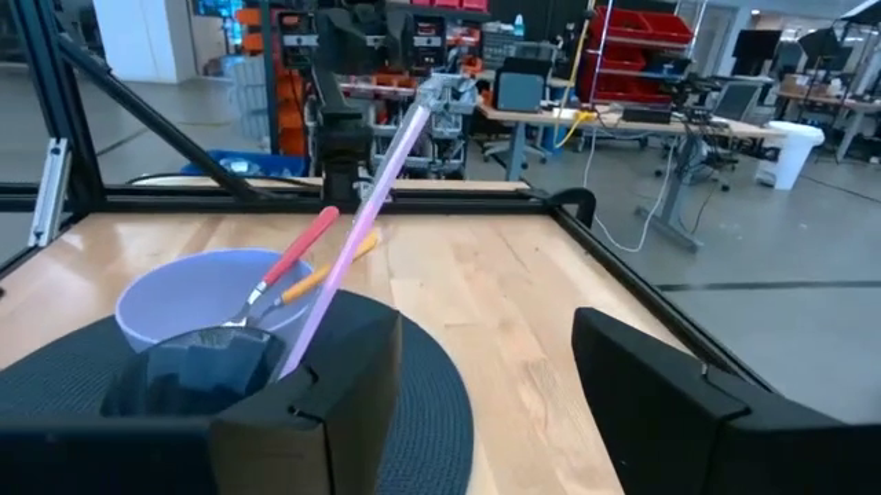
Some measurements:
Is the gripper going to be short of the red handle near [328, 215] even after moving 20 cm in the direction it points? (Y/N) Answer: Y
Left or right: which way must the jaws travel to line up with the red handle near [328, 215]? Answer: left
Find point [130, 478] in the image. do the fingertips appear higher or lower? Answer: higher
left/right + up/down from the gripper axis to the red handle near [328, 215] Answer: left 12.0 cm and down 6.3 cm
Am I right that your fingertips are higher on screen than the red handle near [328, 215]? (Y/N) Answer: N
